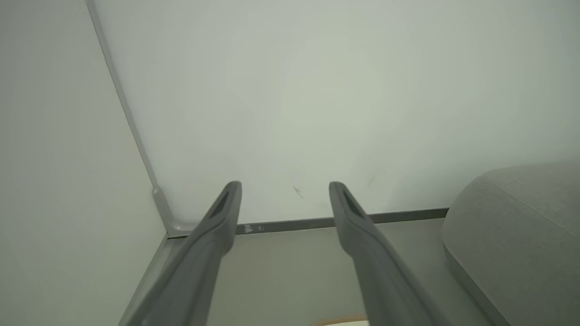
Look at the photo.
Q1. How much extra distance from the camera does pixel (293,181) have compared with pixel (110,228) in millimeters?
A1. 256 millimetres

Q2. How much extra distance from the camera does pixel (114,236) have compared with pixel (82,177) in millimeters?
A2. 78 millimetres

Q3. How much extra distance from the camera does pixel (311,246) have compared with pixel (314,87) in millimeters?
A3. 172 millimetres

Q4. What depth would a depth sensor at the camera report for pixel (55,21) in millimeters?
A4. 454 millimetres

Q5. Estimate the real-world distance between pixel (82,177) and pixel (293,181). (in millimeters)
A5. 601 millimetres

